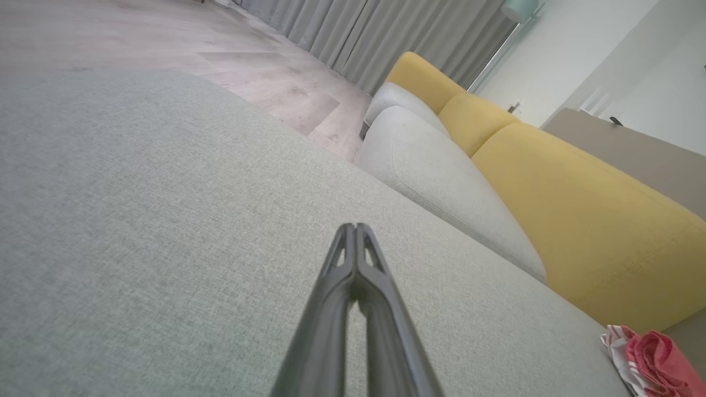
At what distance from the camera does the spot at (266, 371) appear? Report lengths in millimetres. 139 mm
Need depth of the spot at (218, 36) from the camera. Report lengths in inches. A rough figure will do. 70 in
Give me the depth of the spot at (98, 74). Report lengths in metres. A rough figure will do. 0.27 m
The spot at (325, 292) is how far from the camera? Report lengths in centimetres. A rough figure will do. 7 cm
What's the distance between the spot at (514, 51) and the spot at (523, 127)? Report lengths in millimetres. 1860 mm
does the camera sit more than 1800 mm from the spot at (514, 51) Yes
